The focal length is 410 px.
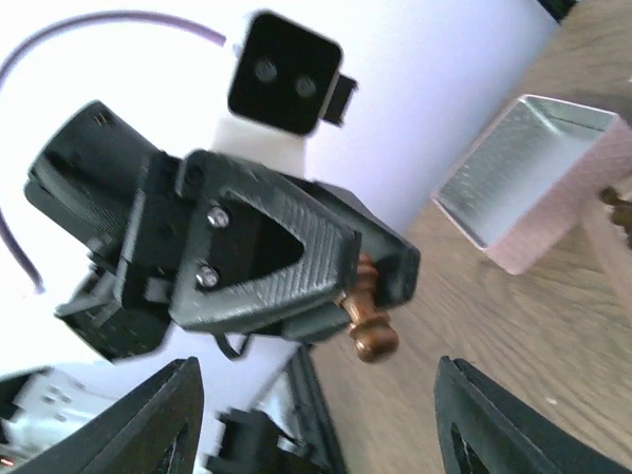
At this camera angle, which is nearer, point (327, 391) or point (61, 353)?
point (61, 353)

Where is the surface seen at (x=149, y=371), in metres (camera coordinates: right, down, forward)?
(-0.297, 0.239, 0.730)

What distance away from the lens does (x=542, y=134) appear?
0.519 m

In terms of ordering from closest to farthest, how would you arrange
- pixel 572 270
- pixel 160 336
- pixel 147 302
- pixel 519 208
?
pixel 147 302 → pixel 160 336 → pixel 572 270 → pixel 519 208

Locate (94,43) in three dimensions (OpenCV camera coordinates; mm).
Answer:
(-317, -277, 579)

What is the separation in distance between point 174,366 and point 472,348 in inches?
15.59

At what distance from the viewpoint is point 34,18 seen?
0.561 meters

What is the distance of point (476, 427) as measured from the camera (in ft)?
0.248

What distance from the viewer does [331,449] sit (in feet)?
1.658

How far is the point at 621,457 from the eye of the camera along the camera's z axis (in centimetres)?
27.0

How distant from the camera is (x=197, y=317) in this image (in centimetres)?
13.5

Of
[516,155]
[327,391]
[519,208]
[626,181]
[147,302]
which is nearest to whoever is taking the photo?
[147,302]

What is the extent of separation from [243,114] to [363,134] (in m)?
0.550

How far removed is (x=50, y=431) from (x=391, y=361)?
0.374m

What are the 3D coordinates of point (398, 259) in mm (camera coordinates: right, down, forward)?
(22, 6, 108)

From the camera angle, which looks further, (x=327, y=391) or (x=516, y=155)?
(x=327, y=391)

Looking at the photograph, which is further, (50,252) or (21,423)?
(50,252)

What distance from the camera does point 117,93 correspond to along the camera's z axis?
601 millimetres

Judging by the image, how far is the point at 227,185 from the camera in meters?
0.140

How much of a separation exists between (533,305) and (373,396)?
0.732 ft

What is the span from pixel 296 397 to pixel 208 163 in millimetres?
566

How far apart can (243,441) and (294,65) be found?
1.285ft

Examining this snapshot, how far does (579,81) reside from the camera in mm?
518
